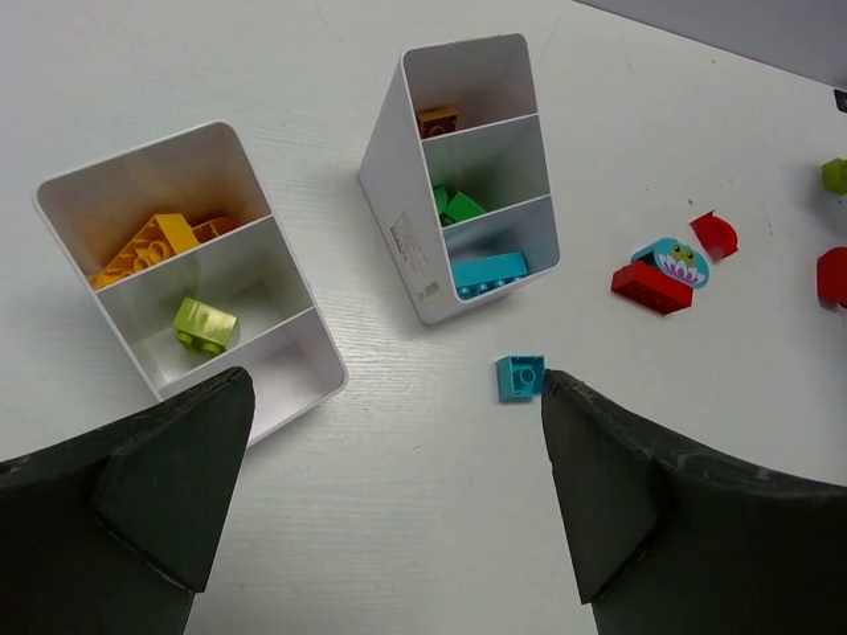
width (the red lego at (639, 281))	3.6 cm
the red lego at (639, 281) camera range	45.1 cm
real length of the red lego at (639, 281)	7.0 cm
